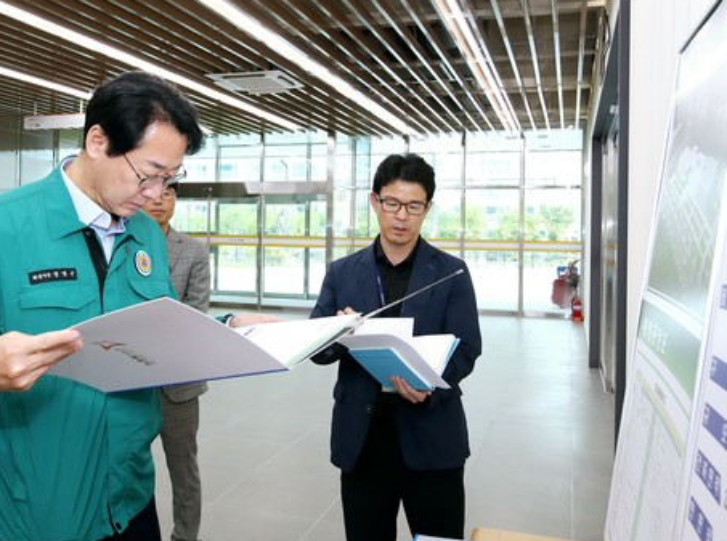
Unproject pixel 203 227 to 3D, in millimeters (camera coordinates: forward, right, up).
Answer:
(14935, -3670, 986)

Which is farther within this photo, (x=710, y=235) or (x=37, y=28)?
(x=37, y=28)

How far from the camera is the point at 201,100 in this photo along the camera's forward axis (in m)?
10.3

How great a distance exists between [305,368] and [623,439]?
7072 millimetres

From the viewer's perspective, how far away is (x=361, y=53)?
8341 mm

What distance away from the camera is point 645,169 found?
258cm

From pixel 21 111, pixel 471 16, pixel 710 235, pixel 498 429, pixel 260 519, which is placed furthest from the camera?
pixel 21 111

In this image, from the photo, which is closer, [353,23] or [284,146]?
[353,23]

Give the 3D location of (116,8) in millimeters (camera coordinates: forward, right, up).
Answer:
(6286, -2370, 2504)

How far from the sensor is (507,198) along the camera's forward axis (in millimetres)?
13701

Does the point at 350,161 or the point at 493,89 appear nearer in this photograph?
the point at 493,89

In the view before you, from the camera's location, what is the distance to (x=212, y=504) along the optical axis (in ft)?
12.5

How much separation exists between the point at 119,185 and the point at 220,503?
9.45 ft

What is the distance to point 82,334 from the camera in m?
1.15

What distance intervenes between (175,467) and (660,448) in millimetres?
2434

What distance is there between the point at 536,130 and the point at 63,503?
13.1m

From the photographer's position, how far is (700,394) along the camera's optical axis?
770 millimetres

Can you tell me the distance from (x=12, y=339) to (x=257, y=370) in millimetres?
431

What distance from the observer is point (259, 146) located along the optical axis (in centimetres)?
1460

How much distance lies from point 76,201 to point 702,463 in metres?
1.32

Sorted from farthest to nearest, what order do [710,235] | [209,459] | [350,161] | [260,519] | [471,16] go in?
[350,161]
[471,16]
[209,459]
[260,519]
[710,235]

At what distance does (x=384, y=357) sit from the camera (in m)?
1.71

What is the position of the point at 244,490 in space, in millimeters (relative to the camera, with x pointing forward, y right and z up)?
(4053, -743, -1374)
